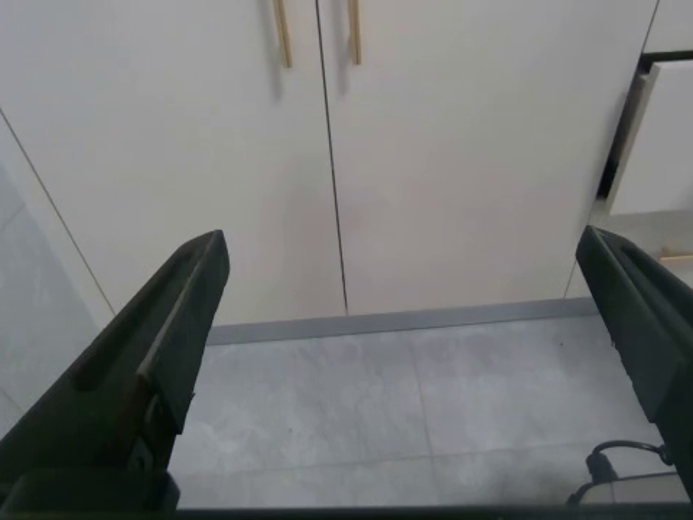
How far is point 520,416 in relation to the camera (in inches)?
32.27

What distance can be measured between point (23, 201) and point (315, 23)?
46.7 centimetres

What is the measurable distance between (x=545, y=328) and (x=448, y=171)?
44.9 cm

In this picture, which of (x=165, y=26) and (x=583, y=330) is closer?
(x=165, y=26)

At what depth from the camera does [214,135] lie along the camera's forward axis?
0.630m

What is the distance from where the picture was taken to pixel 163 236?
732 millimetres

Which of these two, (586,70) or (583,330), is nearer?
(586,70)

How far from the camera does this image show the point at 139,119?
24.11 inches

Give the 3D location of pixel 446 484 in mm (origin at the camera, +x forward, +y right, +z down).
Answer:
(747, 160, 356)

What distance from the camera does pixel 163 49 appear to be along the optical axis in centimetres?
55.9

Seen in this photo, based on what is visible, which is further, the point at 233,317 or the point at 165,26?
the point at 233,317

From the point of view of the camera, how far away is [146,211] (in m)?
0.703

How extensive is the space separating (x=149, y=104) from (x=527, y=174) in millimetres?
517

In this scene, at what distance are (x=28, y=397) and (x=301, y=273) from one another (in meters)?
0.414

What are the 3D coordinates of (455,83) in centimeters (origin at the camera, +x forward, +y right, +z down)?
(59.5, 13.7, -22.2)

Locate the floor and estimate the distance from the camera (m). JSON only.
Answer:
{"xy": [387, 413], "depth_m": 0.843}

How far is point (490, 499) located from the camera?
2.397ft

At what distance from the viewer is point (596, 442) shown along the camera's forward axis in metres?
0.774
